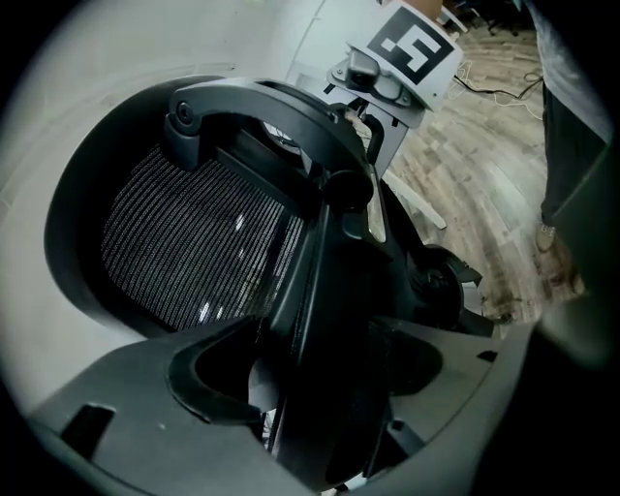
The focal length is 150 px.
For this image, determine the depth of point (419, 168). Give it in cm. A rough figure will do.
159 centimetres
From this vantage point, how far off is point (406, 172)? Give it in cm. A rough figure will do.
183 centimetres
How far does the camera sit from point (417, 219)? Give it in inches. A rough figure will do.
57 inches
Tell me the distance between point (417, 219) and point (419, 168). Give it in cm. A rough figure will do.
81 centimetres
